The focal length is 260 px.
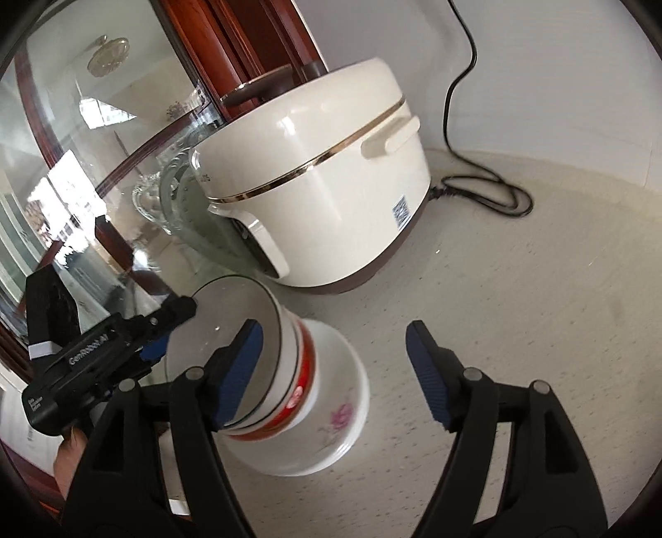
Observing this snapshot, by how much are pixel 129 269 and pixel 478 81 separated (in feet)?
1.931

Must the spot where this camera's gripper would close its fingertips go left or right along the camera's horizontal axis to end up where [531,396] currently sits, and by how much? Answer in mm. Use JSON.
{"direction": "right", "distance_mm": 66}

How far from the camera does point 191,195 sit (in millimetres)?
501

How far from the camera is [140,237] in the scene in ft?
1.185

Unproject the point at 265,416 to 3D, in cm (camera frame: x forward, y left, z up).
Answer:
(12.8, 4.0, -9.2)

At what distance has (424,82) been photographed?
0.287 metres

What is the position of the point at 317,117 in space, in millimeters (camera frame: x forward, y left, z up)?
(173, 12, 110)

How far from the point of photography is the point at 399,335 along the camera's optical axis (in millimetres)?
225

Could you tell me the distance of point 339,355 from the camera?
197mm

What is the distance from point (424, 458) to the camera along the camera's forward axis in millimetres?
140

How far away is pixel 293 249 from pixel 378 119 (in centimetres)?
14.0

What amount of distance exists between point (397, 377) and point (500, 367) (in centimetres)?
9.0

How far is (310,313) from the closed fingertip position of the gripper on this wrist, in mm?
162

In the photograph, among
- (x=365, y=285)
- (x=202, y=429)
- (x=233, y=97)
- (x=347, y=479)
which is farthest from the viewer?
(x=365, y=285)

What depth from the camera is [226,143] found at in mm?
170

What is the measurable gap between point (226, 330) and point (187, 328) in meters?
0.033

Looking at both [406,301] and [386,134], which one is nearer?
[386,134]

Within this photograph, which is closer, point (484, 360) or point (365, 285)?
point (484, 360)

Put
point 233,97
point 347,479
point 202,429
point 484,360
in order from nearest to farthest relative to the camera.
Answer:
point 202,429
point 347,479
point 484,360
point 233,97

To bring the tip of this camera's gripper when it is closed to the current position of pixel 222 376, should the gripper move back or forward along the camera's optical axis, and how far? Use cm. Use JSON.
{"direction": "back", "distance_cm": 5.5}

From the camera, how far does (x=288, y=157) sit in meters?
0.179

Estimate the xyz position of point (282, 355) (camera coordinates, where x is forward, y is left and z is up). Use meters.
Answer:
(0.135, 0.028, -0.053)

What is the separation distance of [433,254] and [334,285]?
0.387 feet

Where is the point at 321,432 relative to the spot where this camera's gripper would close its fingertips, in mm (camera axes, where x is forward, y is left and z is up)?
(31, 10, -91)

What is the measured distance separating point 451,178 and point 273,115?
0.293 meters

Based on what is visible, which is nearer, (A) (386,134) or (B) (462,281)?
(A) (386,134)

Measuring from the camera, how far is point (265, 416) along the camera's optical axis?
0.420 feet
